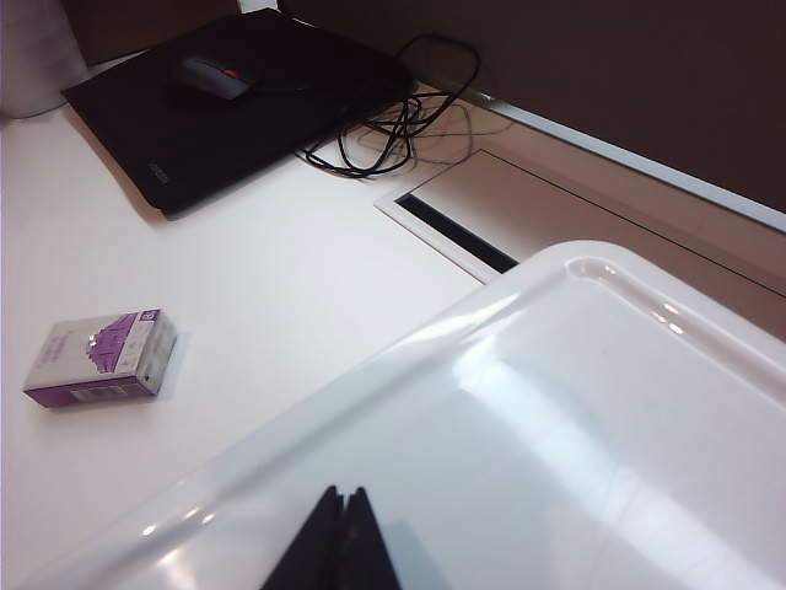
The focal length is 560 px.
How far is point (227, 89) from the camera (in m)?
0.57
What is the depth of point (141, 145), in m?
0.54
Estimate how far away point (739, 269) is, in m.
0.34
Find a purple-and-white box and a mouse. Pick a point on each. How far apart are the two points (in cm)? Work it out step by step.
Purple-and-white box: pixel (111, 357), depth ≈ 34.0 cm
Mouse: pixel (198, 73), depth ≈ 58.5 cm
Difference across the image ≈ 27.0 cm
Depth difference = 58.5 - 34.0 = 24.5 cm
Total distance = √(difference across the image² + depth difference²) = √(27.0² + 24.5²) = 36.5 cm
